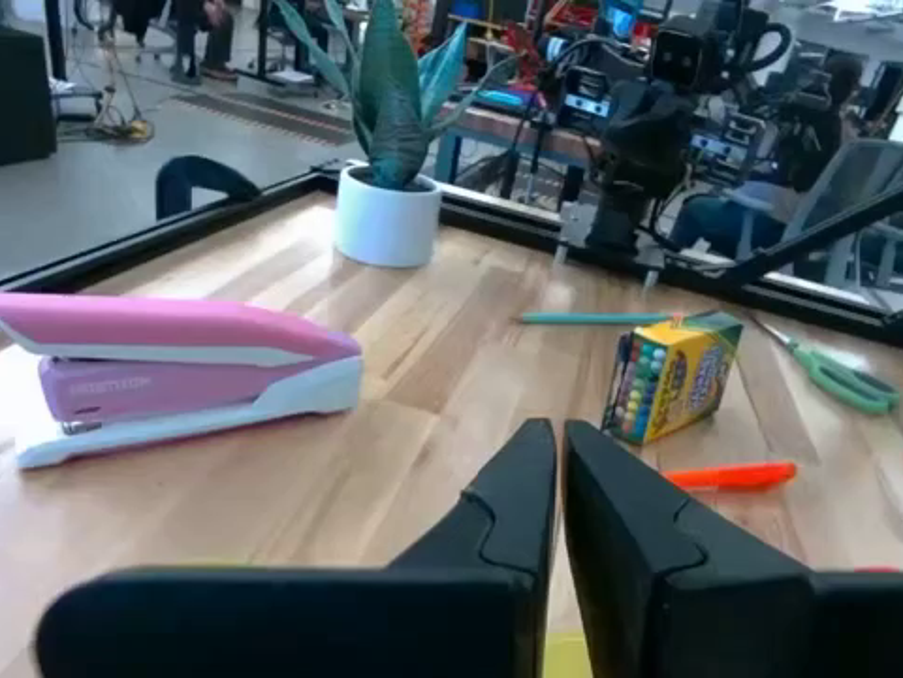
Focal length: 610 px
Which way, left or right, should a helper shove the pink stapler, as seen by the camera, so the gap between it and the gripper grows?
left

Turned upside down by a half turn, would the image show the crayon box seen at <678, 351> in its left half?
yes

Would rotating the camera to the left push the crayon box seen at <678, 351> further from the centre of view?
yes

As seen from the camera, a string stretched from the pink stapler to the gripper would run in which direction, left or right?
right

